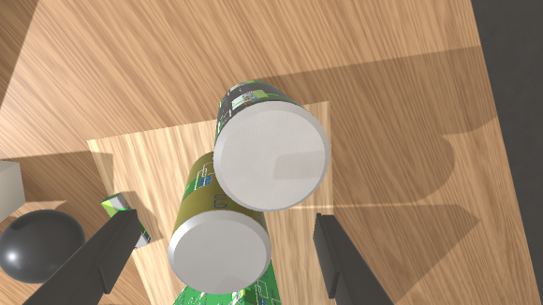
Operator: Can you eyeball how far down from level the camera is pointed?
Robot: 69 deg
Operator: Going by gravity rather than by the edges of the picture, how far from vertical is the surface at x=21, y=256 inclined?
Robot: 69 deg
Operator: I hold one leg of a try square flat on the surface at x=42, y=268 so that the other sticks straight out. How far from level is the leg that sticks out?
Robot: 65 deg
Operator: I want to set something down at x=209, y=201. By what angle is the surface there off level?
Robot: 90 deg
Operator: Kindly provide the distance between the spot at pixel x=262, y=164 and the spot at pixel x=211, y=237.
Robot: 6 centimetres
